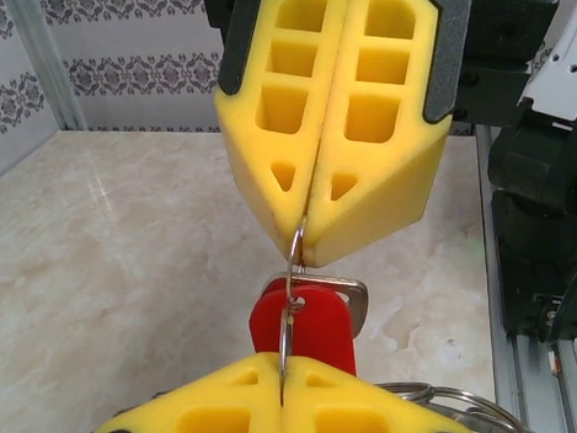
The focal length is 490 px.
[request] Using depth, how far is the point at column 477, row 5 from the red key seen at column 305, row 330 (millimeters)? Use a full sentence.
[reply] Between the point at column 477, row 5 and the red key seen at column 305, row 330, the distance is 99 mm.
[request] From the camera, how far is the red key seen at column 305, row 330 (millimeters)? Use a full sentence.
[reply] The estimated depth of the red key seen at column 305, row 330 from the camera is 102 mm.
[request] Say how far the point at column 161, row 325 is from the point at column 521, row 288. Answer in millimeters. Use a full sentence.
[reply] The real-world distance between the point at column 161, row 325 and the point at column 521, row 288 is approximately 325 mm.
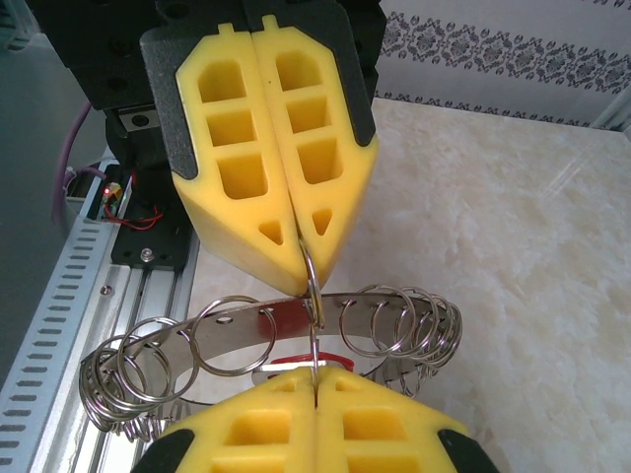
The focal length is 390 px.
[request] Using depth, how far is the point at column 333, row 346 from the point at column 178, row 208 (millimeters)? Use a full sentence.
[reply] Between the point at column 333, row 346 and the point at column 178, row 208, the distance is 214 mm.
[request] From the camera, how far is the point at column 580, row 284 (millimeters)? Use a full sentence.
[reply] The estimated depth of the point at column 580, row 284 from the camera is 469 mm.
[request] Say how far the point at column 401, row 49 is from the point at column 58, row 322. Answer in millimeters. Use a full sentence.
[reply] The real-world distance between the point at column 401, row 49 and the point at column 58, row 322 is approximately 614 mm.
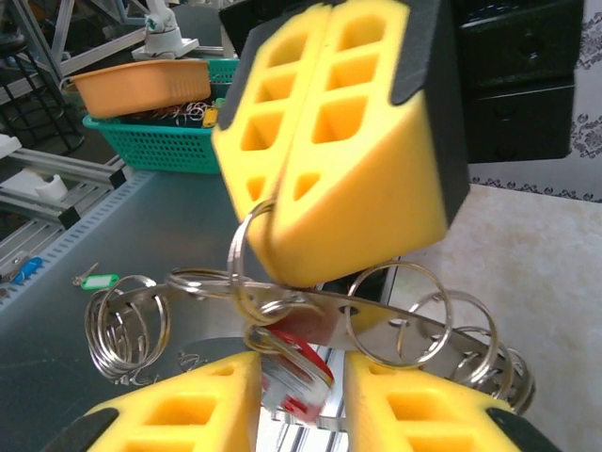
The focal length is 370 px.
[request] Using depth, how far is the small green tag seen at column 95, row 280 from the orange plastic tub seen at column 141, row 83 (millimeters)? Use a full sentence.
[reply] Between the small green tag seen at column 95, row 280 and the orange plastic tub seen at column 141, row 83, the distance is 300 mm.
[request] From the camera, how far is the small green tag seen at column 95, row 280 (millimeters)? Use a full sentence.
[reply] The estimated depth of the small green tag seen at column 95, row 280 from the camera is 494 mm.
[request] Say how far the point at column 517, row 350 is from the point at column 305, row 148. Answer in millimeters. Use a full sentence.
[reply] The real-world distance between the point at column 517, row 350 and the point at column 305, row 148 is approximately 413 mm.
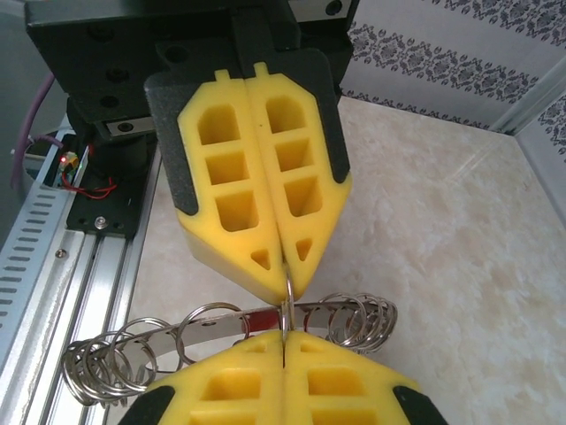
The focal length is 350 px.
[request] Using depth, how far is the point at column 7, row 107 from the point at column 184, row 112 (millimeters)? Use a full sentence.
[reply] Between the point at column 7, row 107 and the point at column 184, row 112, the distance is 474 mm.
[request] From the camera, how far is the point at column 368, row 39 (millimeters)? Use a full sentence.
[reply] The estimated depth of the point at column 368, row 39 from the camera is 636 mm.
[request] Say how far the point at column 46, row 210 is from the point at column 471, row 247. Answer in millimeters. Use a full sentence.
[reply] The real-world distance between the point at column 46, row 210 and the point at column 471, row 247 is approximately 573 mm.
